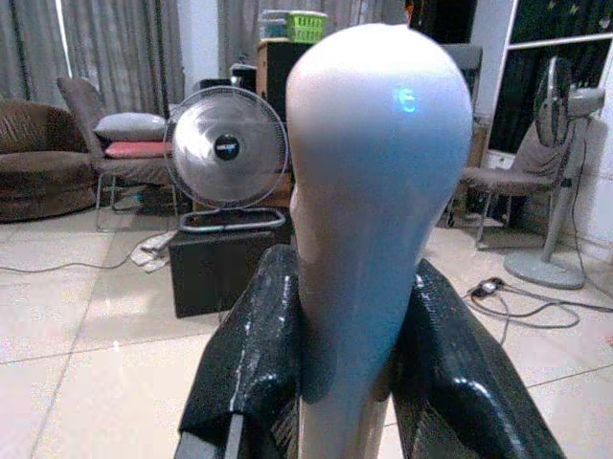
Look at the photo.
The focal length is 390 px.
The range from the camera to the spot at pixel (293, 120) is 0.069 metres.
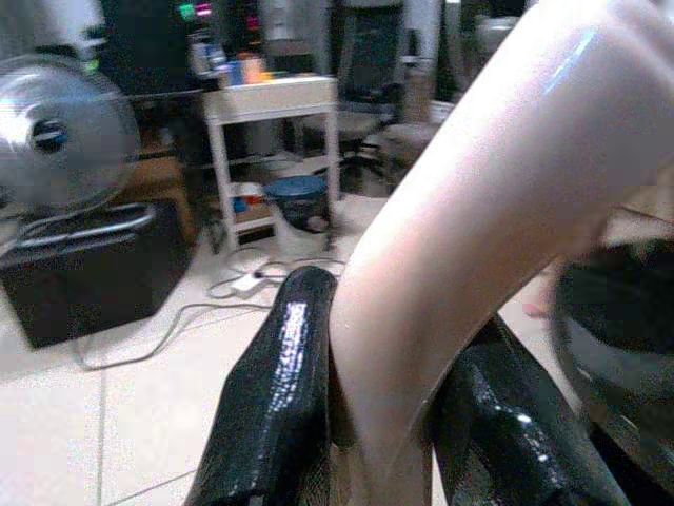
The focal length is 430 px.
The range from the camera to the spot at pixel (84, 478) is 0.885 metres.
